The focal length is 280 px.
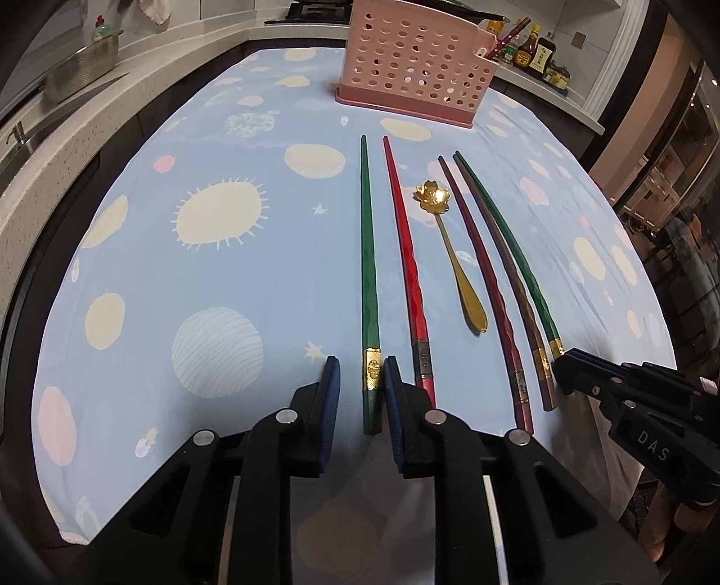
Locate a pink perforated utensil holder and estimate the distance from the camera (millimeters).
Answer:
(419, 63), 224 millimeters

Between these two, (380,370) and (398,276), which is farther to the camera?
(398,276)

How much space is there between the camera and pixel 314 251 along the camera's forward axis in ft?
0.51

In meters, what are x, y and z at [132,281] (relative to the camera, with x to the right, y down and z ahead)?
(-0.136, -0.006, 0.124)

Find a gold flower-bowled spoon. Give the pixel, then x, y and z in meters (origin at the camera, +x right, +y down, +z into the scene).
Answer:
(468, 299), at (0.063, 0.004, 0.154)

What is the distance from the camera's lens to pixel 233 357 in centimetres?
11.7

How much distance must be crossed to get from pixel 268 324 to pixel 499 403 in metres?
0.13

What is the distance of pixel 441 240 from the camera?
0.582 feet

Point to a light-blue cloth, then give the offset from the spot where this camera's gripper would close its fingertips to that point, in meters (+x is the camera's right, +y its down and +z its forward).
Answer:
(225,279), offset (-0.073, -0.041, 0.006)

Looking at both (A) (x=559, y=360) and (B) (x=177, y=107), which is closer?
(A) (x=559, y=360)

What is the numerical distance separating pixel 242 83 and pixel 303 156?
0.23 metres

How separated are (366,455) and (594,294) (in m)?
0.24

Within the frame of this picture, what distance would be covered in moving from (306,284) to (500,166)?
253mm

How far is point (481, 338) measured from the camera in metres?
0.14

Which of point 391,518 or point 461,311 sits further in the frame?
point 461,311

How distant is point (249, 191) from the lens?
6.77 inches

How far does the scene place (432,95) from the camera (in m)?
0.27

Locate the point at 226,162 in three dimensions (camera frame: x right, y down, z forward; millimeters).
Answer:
(-107, -103, 184)

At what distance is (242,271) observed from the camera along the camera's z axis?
14.1cm

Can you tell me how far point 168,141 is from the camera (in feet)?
0.63
